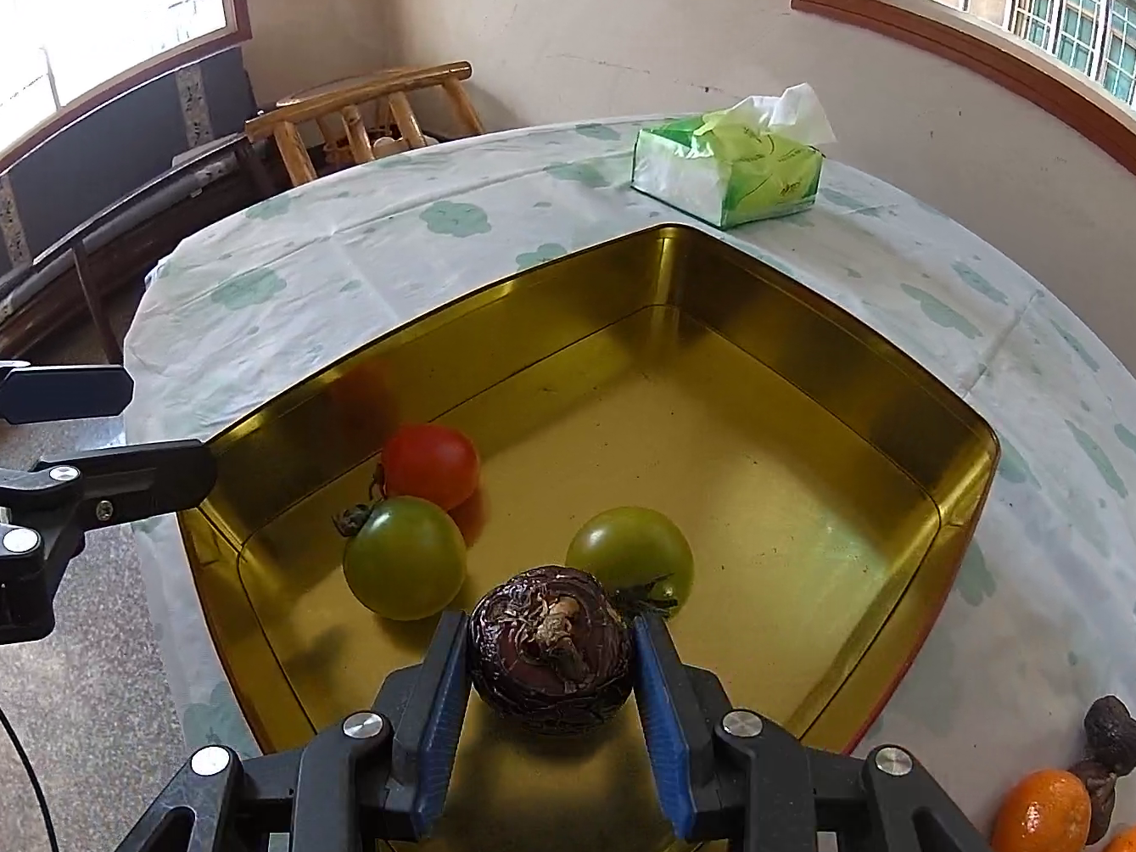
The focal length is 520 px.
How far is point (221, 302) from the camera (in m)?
0.273
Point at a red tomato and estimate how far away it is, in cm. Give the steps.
Location: (433, 464)
Endpoints: (381, 450), (479, 479)
Span in pixels = √((479 - 381)² + (479 - 450)²) = 102 px
Actual span ≈ 3.4 cm
Distance = focal length × actual span / span in pixels = 520 × 3.4 / 102 = 17.3 cm
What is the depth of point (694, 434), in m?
0.200
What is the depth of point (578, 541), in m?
0.146
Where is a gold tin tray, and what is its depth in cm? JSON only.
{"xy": [725, 443], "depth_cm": 19.8}
